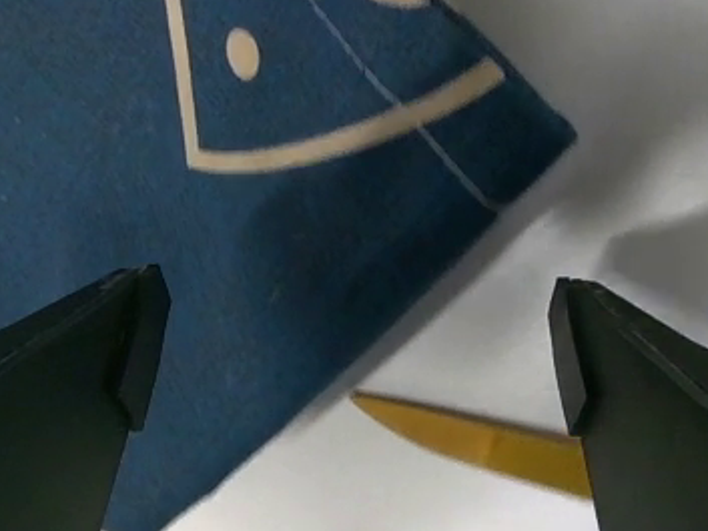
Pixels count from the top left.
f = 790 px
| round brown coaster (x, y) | Can't see any round brown coaster |
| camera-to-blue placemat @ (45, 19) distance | 7.8in |
